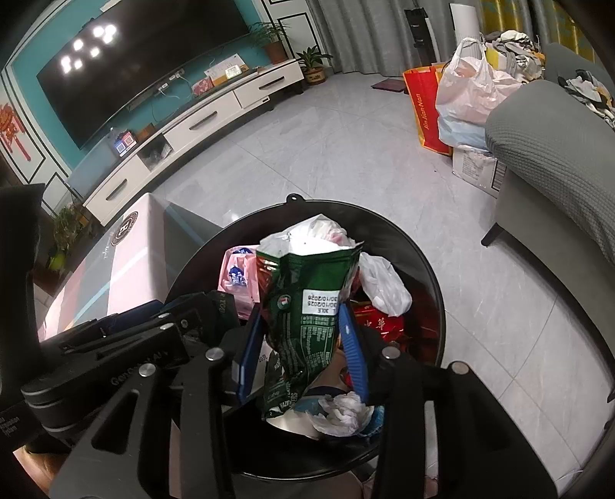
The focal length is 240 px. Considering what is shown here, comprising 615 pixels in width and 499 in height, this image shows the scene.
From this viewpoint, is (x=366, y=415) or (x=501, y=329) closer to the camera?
(x=366, y=415)

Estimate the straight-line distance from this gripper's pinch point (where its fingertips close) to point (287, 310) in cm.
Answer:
1.9

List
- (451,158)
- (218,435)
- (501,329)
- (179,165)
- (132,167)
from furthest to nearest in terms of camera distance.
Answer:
(179,165), (132,167), (451,158), (501,329), (218,435)

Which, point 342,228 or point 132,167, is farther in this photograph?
point 132,167

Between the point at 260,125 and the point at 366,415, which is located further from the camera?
the point at 260,125

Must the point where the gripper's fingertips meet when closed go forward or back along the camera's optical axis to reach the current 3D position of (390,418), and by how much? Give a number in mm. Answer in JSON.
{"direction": "back", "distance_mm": 81}

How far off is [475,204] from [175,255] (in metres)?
0.837

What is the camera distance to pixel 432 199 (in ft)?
2.270

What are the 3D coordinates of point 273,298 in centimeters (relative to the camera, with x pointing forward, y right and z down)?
(11.1, -1.5, 2.4)

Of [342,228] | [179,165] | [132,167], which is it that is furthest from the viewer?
[179,165]

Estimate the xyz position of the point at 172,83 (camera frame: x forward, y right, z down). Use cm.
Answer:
(130.8, -104.8, -131.3)

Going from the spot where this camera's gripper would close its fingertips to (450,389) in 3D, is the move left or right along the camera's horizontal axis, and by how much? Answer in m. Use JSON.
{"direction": "right", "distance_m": 0.046}

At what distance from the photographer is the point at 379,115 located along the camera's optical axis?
1.127 metres

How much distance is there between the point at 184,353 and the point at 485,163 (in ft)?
2.743

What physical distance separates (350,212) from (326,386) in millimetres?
147

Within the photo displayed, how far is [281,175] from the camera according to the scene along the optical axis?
1.030m

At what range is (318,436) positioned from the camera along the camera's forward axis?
14.6cm

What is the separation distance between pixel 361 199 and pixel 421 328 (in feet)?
2.267

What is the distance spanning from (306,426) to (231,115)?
1.884 metres

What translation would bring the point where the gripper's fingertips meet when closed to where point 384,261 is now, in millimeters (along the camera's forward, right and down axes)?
(57, 64, -27)

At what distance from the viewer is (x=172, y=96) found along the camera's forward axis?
4.506 feet

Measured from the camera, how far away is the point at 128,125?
1295mm

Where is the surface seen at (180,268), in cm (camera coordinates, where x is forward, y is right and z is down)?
(33.5, -19.4, 3.0)

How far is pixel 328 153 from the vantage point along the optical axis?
1.025 metres

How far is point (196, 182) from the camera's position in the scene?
4.307ft

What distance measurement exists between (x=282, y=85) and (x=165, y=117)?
979 mm

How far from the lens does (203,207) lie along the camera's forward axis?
1.104 m
